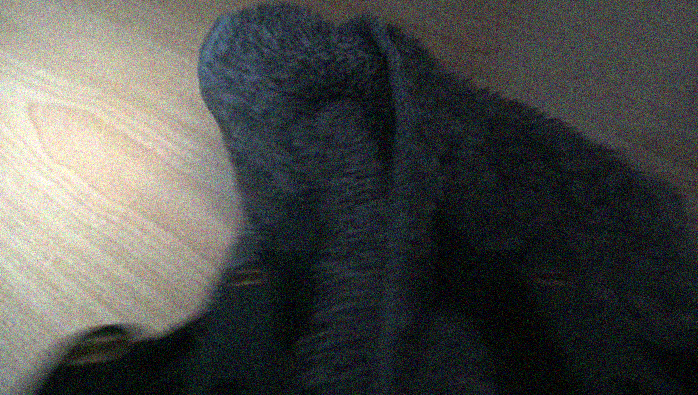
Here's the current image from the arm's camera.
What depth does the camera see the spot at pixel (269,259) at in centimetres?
That's 7.3cm.
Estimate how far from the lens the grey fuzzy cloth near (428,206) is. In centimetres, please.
It's roughly 9.3cm from the lens.
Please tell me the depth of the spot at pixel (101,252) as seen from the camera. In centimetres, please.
11.5cm or so.
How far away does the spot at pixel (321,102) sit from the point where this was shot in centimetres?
About 11.7cm.
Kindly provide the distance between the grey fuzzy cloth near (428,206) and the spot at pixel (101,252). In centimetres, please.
roughly 10.5cm
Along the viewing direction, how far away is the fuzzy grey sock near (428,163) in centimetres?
Approximately 9.8cm.
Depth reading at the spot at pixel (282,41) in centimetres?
Close to 12.6cm.
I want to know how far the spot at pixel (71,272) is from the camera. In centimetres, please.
Somewhere near 11.2cm.
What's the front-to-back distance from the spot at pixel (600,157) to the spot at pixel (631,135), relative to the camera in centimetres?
Looks like 3.9cm.
